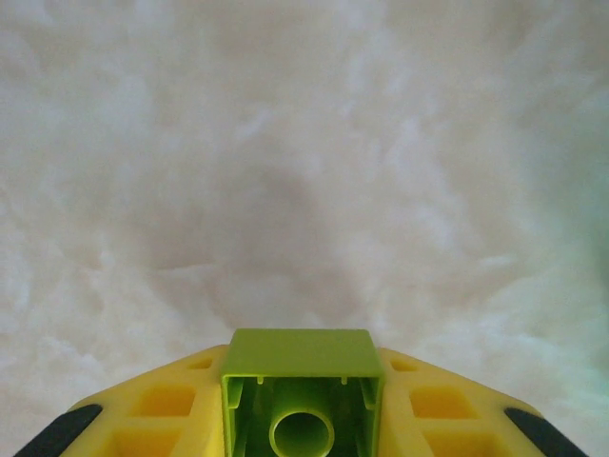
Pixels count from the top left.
If you measured straight from the spot at pixel <41, 337> to the spot at pixel <260, 380> with a ruler, what would you get? (Unit: cm)
Answer: 11.7 centimetres
Camera-to-spot at pixel <585, 257> range? (Unit: cm)
Answer: 16.7 centimetres
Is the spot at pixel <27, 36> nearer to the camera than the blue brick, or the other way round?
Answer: Not in view
Locate a small yellow-green lego with one point.
Answer: <303, 401>
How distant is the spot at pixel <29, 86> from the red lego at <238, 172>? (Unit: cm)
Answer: Not in the image
